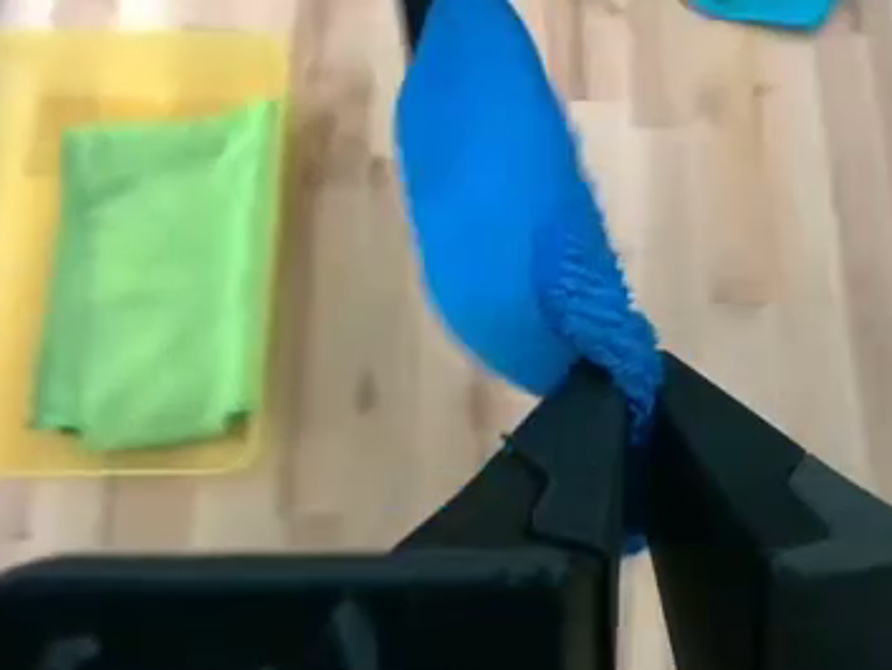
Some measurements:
If the robot picked up the yellow tray at pixel <36, 82>, which way would it have to carry it in the image to reach the lime green towel at pixel <150, 372>, down or up?
Options: up | down
down
Which way does the lime green towel at pixel <150, 372> need to move, left or right, to be horizontally centred in the photo?
Options: right | left
right
